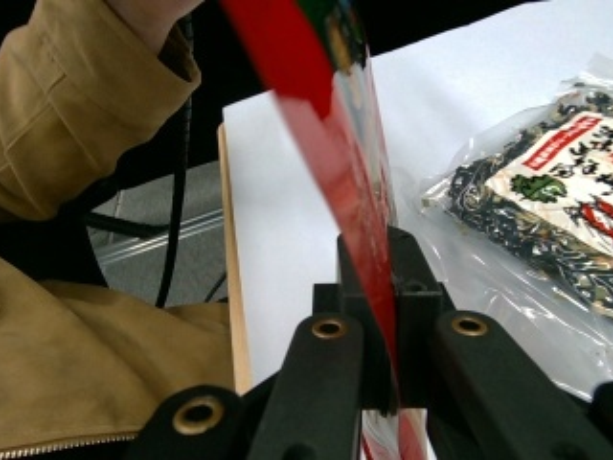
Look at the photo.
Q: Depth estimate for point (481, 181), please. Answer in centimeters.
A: Around 28.8 cm.
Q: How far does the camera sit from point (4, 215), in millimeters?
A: 395 mm.
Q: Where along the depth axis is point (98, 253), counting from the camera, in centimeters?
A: 149.8 cm from the camera.
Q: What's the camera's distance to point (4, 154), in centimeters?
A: 34.4 cm.
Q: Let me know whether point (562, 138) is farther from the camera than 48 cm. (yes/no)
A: No
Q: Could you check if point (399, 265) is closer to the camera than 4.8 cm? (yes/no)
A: No
